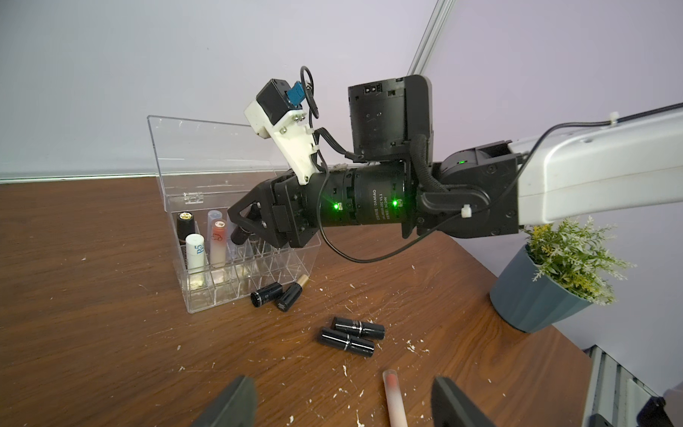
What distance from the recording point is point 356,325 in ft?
1.131

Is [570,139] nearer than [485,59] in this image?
Yes

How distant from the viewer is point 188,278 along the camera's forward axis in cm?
28.8

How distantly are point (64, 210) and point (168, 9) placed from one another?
0.313 meters

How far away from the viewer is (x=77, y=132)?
41.7 cm

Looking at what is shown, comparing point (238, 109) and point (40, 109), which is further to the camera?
point (238, 109)

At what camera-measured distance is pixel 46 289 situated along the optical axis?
273 mm

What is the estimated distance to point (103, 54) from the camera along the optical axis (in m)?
0.389

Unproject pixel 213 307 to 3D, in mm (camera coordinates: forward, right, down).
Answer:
(320, -167, 115)

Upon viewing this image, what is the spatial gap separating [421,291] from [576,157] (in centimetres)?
34.4

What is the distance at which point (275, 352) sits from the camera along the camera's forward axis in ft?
0.985

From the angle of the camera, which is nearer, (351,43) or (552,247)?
(552,247)

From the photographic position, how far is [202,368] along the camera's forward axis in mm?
262

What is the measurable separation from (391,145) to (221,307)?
0.922 ft

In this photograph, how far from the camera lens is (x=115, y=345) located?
0.830 feet

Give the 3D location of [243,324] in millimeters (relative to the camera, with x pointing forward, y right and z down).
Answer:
(314, -126, 134)

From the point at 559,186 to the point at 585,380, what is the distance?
19.45 inches
